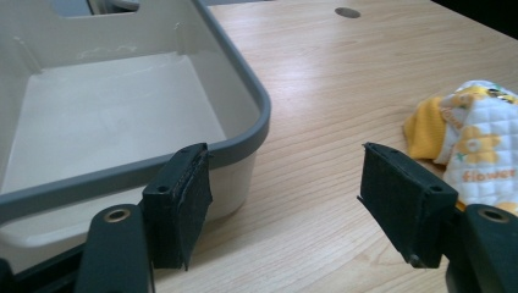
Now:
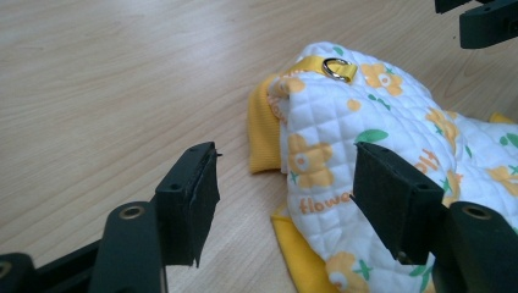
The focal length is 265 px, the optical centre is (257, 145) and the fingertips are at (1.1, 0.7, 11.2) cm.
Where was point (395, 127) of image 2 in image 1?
out of view
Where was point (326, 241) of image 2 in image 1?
[482, 202]
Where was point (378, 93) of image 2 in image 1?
out of view
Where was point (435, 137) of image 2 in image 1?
out of view
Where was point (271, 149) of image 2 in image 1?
[433, 143]
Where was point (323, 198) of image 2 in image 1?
[486, 171]
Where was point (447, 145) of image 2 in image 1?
out of view
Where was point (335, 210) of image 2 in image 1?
[492, 183]
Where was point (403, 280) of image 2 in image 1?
out of view
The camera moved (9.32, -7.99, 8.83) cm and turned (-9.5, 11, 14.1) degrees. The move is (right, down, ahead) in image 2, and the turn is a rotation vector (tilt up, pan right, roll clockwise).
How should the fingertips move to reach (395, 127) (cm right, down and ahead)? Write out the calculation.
In image 1: out of view, so can't triangulate
Depth by eye: about 12.3 cm
Right of the camera = (x - centre x) * depth / focal length = (395 - 257) * 12.3 / 265 = 6.4 cm
Down from the camera = (y - centre y) * depth / focal length = (127 - 145) * 12.3 / 265 = -0.8 cm
From the fingertips = (right, down, depth) - fingertips = (6.4, -0.8, 12.3) - (1.1, 0.7, 11.2) = (5.3, -1.5, 1.1) cm
Would closing now pinch that exact spot? no
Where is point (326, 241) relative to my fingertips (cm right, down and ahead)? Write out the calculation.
In image 1: (482, 202)
Lens distortion: small
Corrected for the turn = (482, 202) rotated by (9.5, -11, -14.1) degrees = (406, 110)
Parallax in y = 110 - 241 = -131 px
Pixels from centre = 110 - 145 = -35 px
Depth = (focal length * move down - pixels from centre * move ahead) / parallax = (265 * (-7.99) - (-35) * 8.83) / (-131) = (-2117.35 - (-309.05)) / (-131) = -1808.3 / (-131) = 13.8 cm
Right of the camera = (x - centre x) * depth / focal length = (326 - 257) * 13.8 / 265 = 3.6 cm
Down from the camera = (y - centre y) * depth / focal length = (241 - 145) * 13.8 / 265 = 5.0 cm
From the fingertips = (right, down, depth) - fingertips = (3.6, 5.0, 13.8) - (1.1, 0.7, 11.2) = (2.5, 4.3, 2.6) cm
Would closing now pinch that exact spot? no
